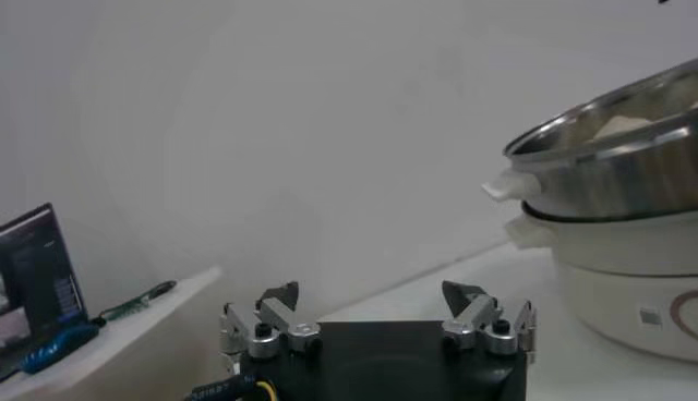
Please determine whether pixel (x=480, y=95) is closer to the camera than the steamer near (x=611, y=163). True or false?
False

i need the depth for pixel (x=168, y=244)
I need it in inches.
31.3

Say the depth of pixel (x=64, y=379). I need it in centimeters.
38.5

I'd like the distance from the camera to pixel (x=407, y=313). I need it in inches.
24.6

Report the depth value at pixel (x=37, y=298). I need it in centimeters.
67.2

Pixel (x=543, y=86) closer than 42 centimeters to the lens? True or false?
False

